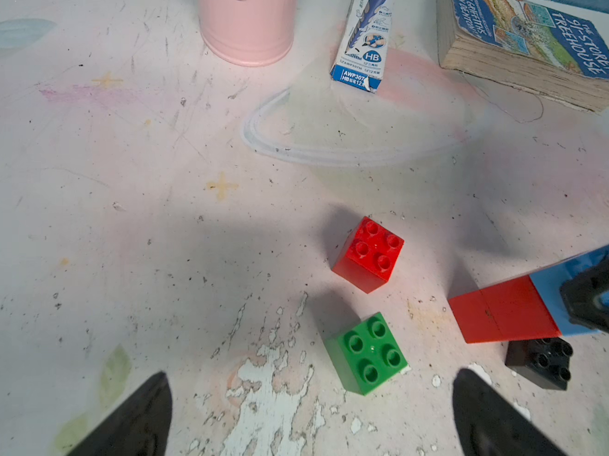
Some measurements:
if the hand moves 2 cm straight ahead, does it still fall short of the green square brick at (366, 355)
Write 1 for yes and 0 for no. 1
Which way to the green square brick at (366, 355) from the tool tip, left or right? right
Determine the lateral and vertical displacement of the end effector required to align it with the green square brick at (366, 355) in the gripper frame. right: 3.2 cm, down: 6.9 cm
